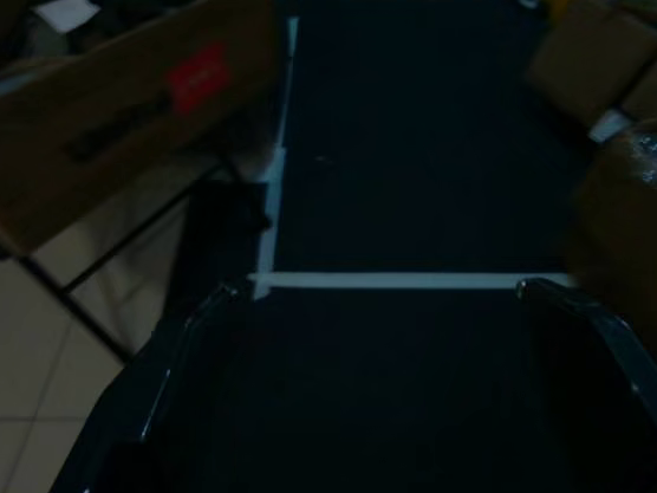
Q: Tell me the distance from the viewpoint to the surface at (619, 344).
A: 7.6 cm or so.
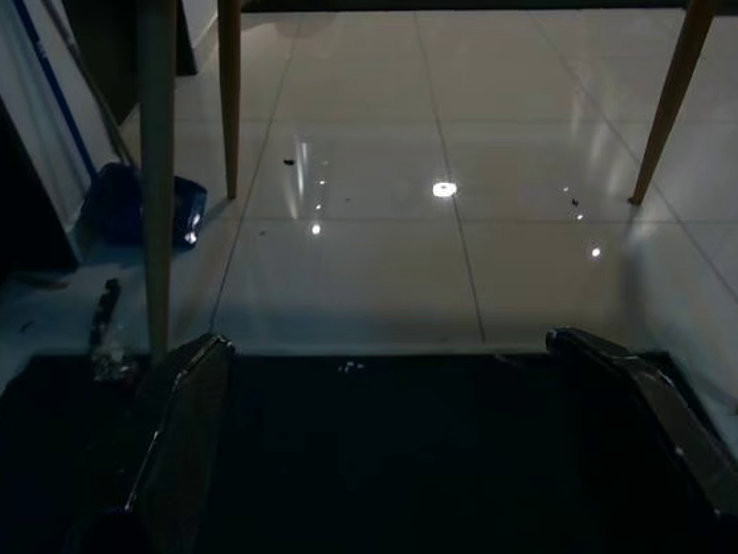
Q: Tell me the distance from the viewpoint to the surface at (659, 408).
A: 8.0 cm or so.
